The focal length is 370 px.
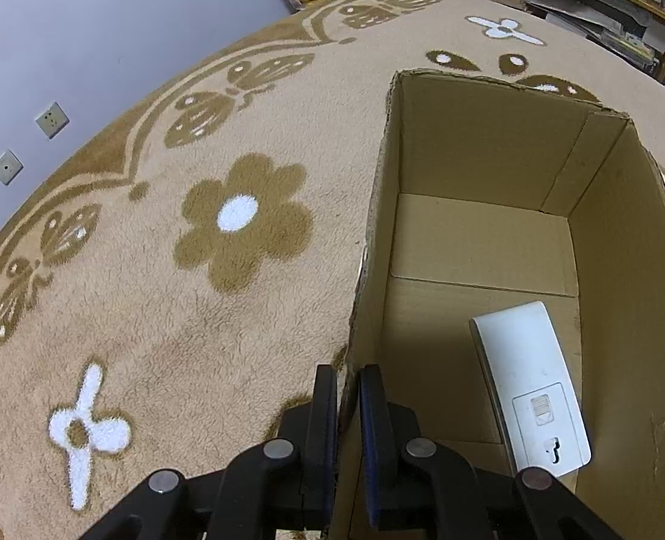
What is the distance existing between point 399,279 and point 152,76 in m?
1.18

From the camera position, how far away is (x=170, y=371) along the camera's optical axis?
0.23m

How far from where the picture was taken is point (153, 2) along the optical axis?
0.82 metres

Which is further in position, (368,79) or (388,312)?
(368,79)

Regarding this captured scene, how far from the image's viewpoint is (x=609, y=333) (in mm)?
166

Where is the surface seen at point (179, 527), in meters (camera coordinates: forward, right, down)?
(0.057, -0.031, 0.051)

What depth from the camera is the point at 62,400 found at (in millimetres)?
225

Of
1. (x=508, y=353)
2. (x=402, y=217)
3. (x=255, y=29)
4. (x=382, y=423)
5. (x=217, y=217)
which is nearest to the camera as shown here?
(x=382, y=423)

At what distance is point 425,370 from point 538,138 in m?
0.15

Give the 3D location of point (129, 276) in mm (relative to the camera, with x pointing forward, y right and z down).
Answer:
(270, -165, 4)

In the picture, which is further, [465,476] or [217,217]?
[217,217]

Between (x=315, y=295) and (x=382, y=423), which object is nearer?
(x=382, y=423)

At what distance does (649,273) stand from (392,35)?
39.9cm

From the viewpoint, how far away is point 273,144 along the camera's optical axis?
1.035ft

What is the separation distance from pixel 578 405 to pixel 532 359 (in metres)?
0.05

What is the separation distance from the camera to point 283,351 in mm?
224

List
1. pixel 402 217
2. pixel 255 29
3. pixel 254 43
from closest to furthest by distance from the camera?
pixel 402 217, pixel 254 43, pixel 255 29

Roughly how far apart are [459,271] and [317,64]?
0.29 m

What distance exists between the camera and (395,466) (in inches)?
2.92

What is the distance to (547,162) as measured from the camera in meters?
0.20

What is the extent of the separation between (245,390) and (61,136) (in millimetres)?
1152

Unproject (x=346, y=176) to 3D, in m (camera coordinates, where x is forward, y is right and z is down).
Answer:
(0.283, 0.011, -0.073)

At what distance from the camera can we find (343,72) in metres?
0.36
